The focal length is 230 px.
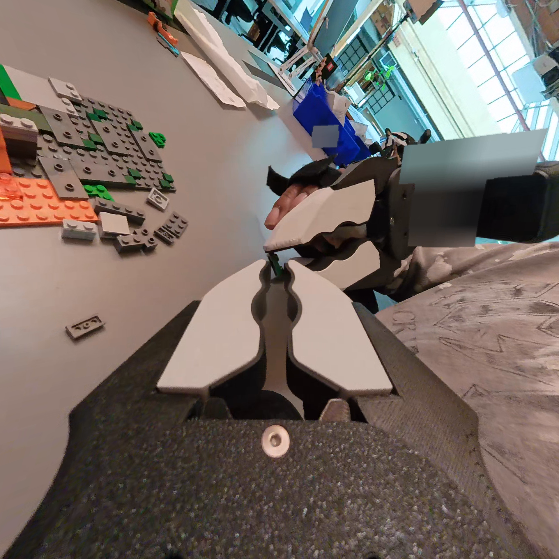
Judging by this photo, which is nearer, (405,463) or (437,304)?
(405,463)

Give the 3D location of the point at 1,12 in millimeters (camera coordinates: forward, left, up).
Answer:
(192, 228, 219)

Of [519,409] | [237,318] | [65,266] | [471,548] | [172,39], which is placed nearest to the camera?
[471,548]

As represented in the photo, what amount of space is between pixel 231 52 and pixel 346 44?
611.3 cm

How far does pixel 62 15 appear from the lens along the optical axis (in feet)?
0.787

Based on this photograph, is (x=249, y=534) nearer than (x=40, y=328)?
Yes

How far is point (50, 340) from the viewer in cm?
12.2

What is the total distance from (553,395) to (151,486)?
0.271m

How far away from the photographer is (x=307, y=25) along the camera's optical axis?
390.8 cm

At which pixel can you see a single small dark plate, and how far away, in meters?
(85, 326), 0.132 meters

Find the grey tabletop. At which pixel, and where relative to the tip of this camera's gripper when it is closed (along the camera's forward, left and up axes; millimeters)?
(211,127), offset (207, 100, 219)

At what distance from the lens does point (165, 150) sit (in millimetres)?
254

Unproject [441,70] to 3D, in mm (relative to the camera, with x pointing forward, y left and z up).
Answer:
(4669, -3226, 4153)

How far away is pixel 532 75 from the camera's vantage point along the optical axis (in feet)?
10.388

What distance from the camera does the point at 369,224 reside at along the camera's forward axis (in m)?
0.191

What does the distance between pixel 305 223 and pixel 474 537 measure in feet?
0.412

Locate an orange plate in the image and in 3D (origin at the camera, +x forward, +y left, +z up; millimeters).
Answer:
[45,208], at (146, 146, 44)

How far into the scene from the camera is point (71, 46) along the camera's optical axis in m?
0.229

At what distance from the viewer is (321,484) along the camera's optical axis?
1.71 inches

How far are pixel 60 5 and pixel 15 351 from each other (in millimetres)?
363
